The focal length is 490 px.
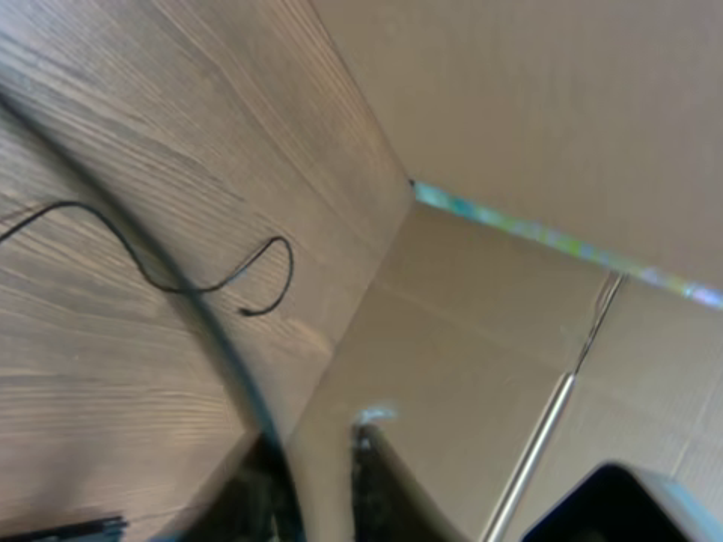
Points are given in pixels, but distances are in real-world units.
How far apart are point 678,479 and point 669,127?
1.956 ft

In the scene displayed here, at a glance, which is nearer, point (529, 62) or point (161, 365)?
point (529, 62)

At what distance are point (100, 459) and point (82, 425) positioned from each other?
0.074m

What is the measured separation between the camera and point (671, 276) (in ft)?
2.865

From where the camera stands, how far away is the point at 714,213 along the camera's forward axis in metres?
0.636

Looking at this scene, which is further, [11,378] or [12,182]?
[11,378]

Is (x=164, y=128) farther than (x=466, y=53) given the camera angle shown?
No

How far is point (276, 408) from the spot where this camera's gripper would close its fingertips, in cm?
90.5

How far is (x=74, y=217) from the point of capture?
0.457 m

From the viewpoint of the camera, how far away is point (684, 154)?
1.842 feet

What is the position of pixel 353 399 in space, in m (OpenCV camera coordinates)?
(-0.020, 0.278, 1.058)

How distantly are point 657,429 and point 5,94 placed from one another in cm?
100.5

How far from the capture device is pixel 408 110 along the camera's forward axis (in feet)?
2.532

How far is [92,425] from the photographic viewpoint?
0.573 m

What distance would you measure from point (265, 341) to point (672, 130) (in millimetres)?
629

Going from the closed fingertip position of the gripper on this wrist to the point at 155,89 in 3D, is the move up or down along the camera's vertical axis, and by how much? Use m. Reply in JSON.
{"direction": "up", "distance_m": 0.219}

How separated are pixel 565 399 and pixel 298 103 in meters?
0.694

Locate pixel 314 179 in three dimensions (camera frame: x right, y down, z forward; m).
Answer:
(-0.077, -0.144, 0.773)

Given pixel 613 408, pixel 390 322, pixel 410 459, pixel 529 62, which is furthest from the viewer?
pixel 390 322

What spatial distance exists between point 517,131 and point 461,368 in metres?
0.497

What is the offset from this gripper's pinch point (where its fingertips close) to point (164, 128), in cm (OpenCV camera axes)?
(-20.2, -18.6, 41.2)

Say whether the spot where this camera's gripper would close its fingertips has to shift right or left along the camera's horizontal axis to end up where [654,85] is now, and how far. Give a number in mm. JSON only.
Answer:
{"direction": "right", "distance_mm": 288}

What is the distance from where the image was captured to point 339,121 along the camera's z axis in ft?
2.524

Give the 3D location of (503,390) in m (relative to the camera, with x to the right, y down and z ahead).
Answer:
(0.268, 0.228, 0.956)

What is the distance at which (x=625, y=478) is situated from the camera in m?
0.127

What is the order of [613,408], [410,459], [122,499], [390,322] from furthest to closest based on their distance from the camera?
[390,322] > [410,459] > [613,408] > [122,499]

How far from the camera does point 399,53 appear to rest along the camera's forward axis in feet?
2.092
